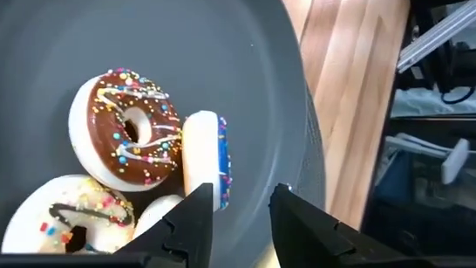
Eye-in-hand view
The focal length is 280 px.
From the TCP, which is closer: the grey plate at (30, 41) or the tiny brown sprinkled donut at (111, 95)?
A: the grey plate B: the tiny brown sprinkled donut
B

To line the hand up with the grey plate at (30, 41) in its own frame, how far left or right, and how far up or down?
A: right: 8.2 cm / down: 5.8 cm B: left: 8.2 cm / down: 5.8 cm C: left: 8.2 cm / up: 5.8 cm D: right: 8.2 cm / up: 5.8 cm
C

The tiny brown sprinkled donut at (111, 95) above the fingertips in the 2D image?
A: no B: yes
B

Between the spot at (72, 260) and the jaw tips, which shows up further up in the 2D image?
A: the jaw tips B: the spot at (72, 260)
A

